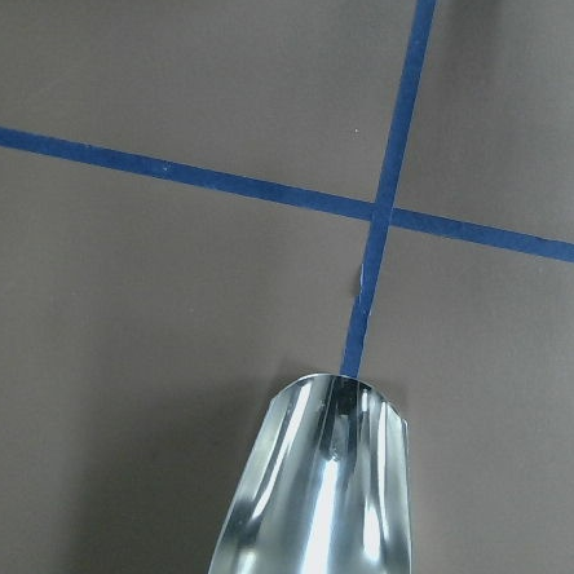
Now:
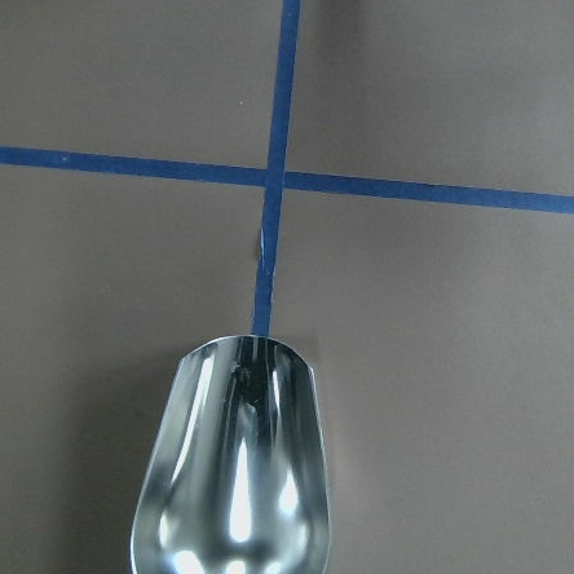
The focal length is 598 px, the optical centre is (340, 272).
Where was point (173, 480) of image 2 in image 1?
[253, 518]
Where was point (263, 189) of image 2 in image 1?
[368, 223]
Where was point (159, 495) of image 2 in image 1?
[237, 533]
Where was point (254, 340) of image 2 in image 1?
[344, 381]
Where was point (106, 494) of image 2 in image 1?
[174, 519]
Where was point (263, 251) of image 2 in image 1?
[361, 288]
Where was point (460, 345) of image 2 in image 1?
[554, 409]
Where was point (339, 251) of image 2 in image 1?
[440, 297]
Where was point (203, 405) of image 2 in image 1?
[291, 443]
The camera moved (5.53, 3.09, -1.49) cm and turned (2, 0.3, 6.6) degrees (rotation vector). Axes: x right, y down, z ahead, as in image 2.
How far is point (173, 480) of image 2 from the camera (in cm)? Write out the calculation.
Match in image 1: (253, 518)
Lens distortion: small
Without the rotation = (253, 518) rotated by (-2, -0.3, -6.6) degrees = (279, 552)
Disparity in x = 279 - 173 = 106 px
Pixels from centre = 279 - 340 = -61 px
Depth = (focal length * move right - pixels from centre * move ahead) / disparity = (598 * 5.53 - (-61) * (-1.49)) / 106 = (3306.94 - 90.89) / 106 = 3216.05 / 106 = 30.3 cm
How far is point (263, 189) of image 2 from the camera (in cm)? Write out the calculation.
Match in image 1: (368, 223)
Lens distortion: small
Without the rotation = (368, 223) rotated by (-2, -0.3, -6.6) degrees = (360, 241)
Disparity in x = 360 - 263 = 97 px
Pixels from centre = 360 - 340 = 20 px
Depth = (focal length * move right - pixels from centre * move ahead) / disparity = (598 * 5.53 - 20 * (-1.49)) / 97 = (3306.94 - (-29.8)) / 97 = 3336.74 / 97 = 34.4 cm
